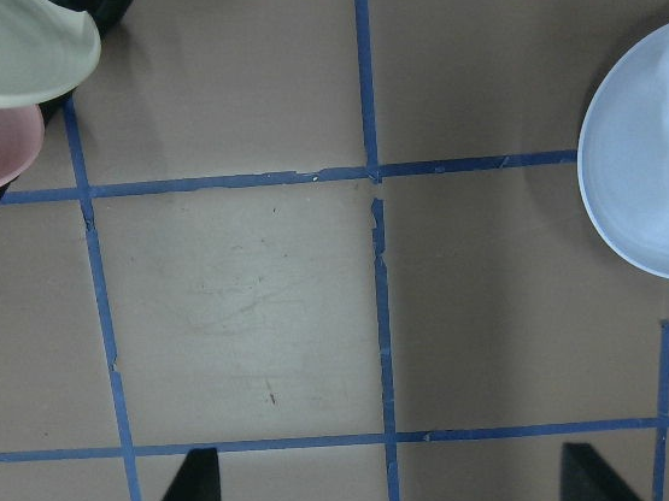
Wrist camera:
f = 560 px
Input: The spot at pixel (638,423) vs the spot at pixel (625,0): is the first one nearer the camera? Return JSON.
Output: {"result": false}
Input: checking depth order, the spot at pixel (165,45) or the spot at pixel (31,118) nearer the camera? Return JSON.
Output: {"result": "spot at pixel (31,118)"}
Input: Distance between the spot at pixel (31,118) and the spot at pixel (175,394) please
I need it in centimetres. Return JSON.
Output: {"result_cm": 26.0}
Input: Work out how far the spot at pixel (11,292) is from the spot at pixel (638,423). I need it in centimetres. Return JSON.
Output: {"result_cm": 56.7}
